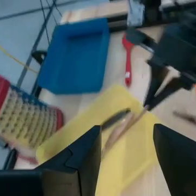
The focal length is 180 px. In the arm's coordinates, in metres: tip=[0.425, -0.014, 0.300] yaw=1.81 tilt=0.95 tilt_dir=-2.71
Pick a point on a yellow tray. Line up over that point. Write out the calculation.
Yellow tray: at (76, 126)
Where the gripper would land: (154, 187)
Gap right in the picture: about -0.169 m
Gap up in the picture: about 0.139 m
Picture right, in the arm's axes = (cos(yaw), sin(yaw)) = (cos(1.81), sin(1.81)) = (-0.237, 0.972)
Picture up, in the arm's axes = (-sin(yaw), cos(yaw)) = (-0.972, -0.237)
Move = gap right * picture right + gap up * picture up = -0.169 * (-0.237, 0.972) + 0.139 * (-0.972, -0.237) = (-0.095, -0.197) m
Goal = tip + move = (0.425, -0.014) + (-0.095, -0.197) = (0.330, -0.211) m
Length of the move = sqrt((-0.095)^2 + (-0.197)^2) = 0.219 m
Lined up before the move (within 0.02 m)? 0.219 >= 0.02, so no
